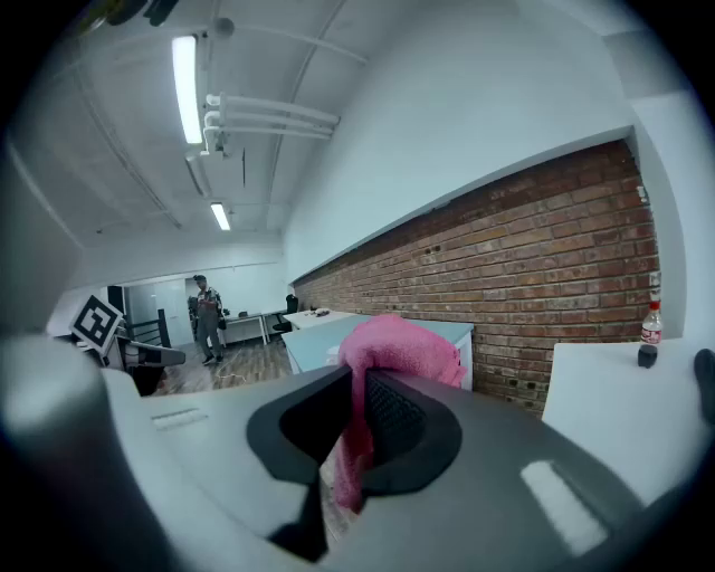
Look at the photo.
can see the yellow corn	Nope.
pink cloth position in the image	column 390, row 355
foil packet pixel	No foil packet in view.
